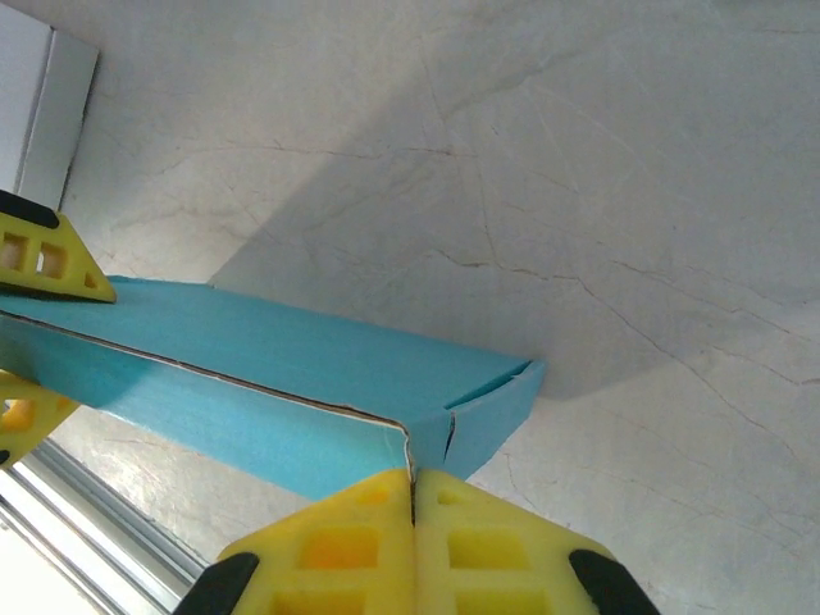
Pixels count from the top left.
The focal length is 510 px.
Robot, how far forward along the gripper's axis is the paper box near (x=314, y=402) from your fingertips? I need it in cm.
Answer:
2.3 cm.
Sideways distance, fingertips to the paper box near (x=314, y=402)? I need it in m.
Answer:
Left by 0.021 m.
